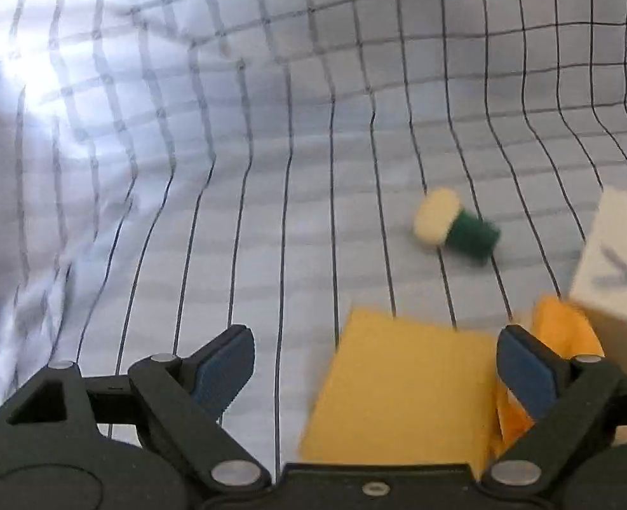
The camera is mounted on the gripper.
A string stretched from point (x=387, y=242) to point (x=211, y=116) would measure one hundred seventy-two millimetres.
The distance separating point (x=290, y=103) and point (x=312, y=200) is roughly eighty-three millimetres.
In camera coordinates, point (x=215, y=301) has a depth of three hundred six millimetres.
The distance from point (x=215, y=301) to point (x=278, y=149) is one hundred forty-nine millimetres.
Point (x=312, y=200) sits three hundred forty-eight millimetres from the camera.
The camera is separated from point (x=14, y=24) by two hundred seventy-eight millimetres.
